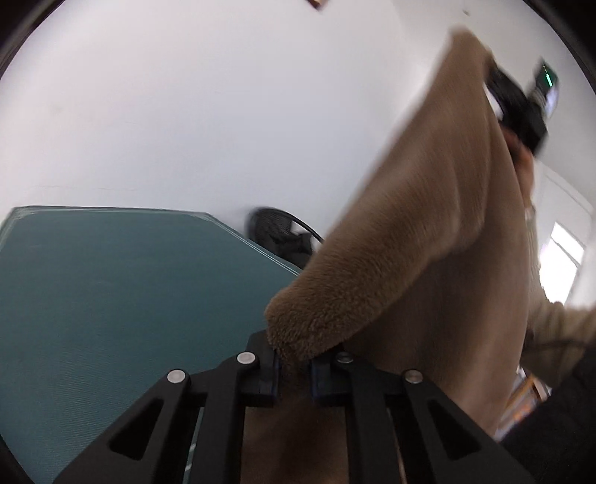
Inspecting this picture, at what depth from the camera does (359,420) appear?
49 mm

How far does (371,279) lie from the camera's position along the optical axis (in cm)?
8.2

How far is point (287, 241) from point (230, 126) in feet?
1.99

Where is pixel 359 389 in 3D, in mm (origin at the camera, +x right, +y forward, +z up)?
(21, 62, -44)

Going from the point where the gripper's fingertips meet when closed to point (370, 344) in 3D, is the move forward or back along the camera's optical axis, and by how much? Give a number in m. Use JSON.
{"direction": "back", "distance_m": 0.029}

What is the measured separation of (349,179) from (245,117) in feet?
3.08

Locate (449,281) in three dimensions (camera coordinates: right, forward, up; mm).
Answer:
(86, 106, -16)

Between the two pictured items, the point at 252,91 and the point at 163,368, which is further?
the point at 252,91

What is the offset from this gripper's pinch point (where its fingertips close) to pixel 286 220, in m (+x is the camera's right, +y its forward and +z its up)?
(-0.042, 1.029, 0.196)

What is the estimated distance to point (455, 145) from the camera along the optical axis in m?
0.08

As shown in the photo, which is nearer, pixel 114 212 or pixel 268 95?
pixel 114 212

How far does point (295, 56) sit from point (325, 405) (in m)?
1.10

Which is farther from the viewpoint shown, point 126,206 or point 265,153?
point 265,153

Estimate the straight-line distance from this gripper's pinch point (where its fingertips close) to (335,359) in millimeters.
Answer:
54

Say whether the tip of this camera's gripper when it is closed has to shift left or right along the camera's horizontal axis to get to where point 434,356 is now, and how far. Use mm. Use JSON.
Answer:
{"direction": "right", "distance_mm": 76}

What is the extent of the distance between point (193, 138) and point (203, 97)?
148mm

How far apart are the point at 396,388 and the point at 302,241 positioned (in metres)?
1.08

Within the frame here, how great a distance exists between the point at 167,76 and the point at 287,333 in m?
0.76

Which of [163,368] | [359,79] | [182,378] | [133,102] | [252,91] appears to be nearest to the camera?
[182,378]

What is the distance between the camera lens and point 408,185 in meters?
0.09

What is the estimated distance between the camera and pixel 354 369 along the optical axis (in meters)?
0.07

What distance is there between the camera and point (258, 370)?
0.08m

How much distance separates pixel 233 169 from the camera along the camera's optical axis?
2.707 feet

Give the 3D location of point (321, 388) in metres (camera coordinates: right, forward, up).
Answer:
(0.009, 0.069, -0.046)

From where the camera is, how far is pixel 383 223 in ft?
0.28

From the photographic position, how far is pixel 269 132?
858 millimetres

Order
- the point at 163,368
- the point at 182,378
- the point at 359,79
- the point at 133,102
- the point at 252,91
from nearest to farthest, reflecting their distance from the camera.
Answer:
1. the point at 182,378
2. the point at 163,368
3. the point at 133,102
4. the point at 252,91
5. the point at 359,79
